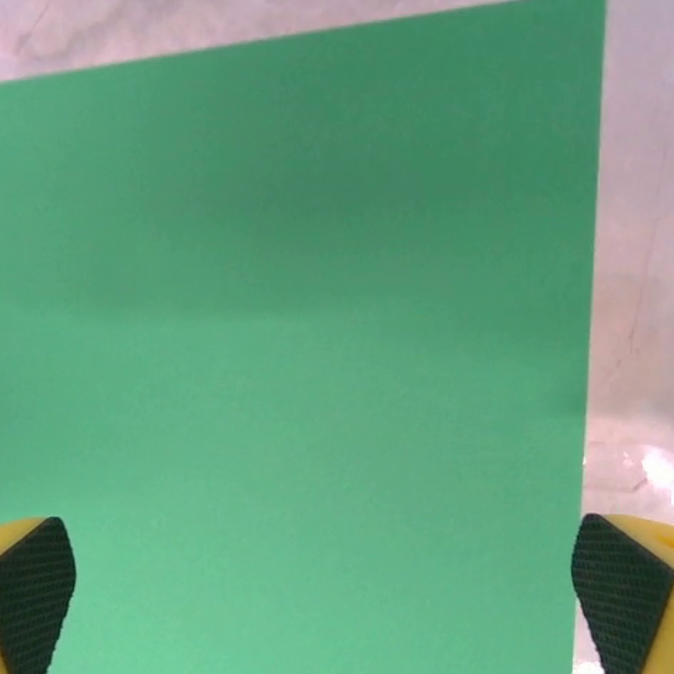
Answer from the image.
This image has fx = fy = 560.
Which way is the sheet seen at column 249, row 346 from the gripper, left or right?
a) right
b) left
b

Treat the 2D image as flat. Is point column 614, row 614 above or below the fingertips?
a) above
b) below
b

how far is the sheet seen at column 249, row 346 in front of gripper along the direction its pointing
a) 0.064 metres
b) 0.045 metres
b

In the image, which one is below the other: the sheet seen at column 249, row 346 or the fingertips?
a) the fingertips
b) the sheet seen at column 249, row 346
a

